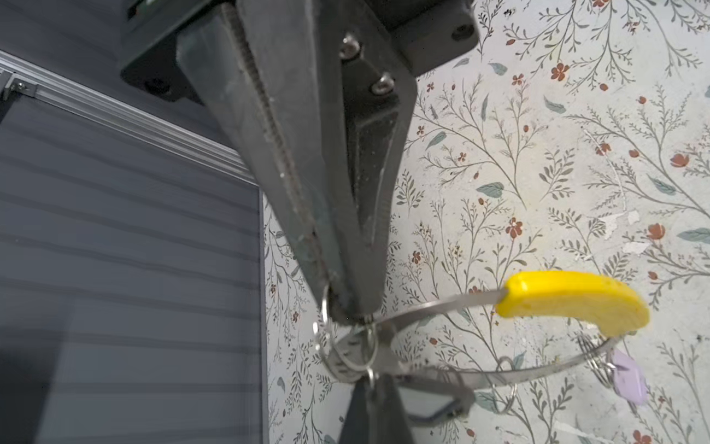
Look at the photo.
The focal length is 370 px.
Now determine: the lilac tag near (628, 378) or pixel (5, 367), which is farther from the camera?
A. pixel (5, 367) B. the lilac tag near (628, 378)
A.
